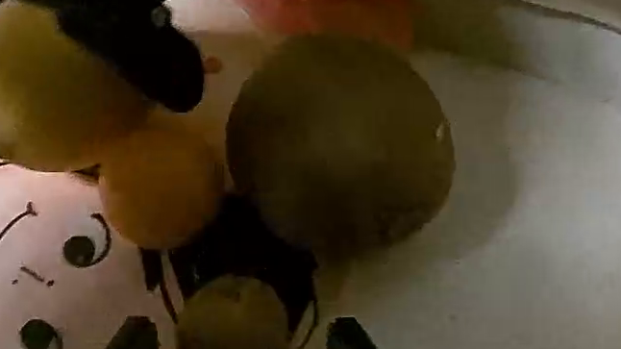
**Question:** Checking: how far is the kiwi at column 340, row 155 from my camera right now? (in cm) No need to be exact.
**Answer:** 17 centimeters or so.

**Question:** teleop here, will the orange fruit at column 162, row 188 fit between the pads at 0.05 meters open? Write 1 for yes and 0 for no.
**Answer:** 1

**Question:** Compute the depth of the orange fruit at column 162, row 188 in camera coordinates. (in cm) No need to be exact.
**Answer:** Approximately 18 centimeters.

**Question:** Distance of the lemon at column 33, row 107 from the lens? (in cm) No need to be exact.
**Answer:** The lemon at column 33, row 107 sits about 18 centimeters away.

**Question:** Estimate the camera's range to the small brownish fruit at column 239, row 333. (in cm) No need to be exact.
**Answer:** About 17 centimeters.

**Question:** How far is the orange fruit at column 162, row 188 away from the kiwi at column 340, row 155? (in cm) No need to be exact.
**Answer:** Close to 5 centimeters.

